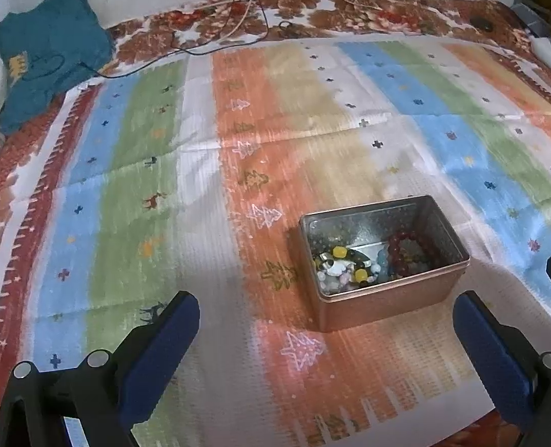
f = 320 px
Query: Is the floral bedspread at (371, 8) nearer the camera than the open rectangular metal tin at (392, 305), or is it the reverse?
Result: open rectangular metal tin
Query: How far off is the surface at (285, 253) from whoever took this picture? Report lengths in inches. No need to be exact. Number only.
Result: 13
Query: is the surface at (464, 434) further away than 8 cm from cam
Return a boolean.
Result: True
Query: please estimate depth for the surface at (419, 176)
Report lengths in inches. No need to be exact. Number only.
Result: 16
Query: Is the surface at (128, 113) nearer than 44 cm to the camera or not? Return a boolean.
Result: False
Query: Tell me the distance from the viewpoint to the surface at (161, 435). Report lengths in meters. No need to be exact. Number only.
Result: 0.21
